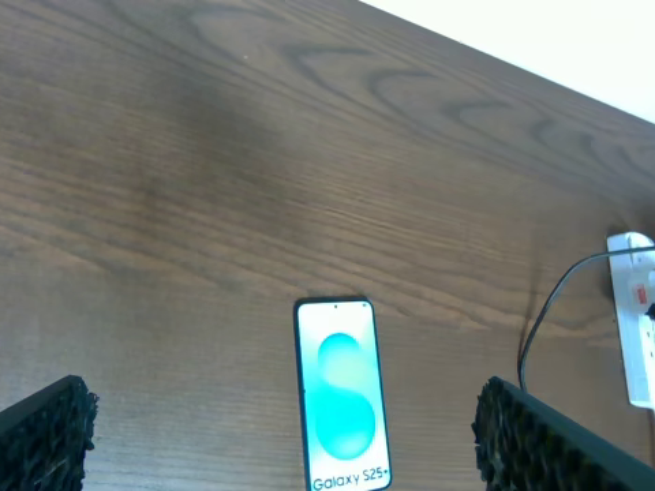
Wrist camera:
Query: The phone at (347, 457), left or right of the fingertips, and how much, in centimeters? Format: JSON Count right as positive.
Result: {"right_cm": 4.8}
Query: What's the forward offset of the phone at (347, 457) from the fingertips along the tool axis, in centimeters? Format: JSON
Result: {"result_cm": 17.6}
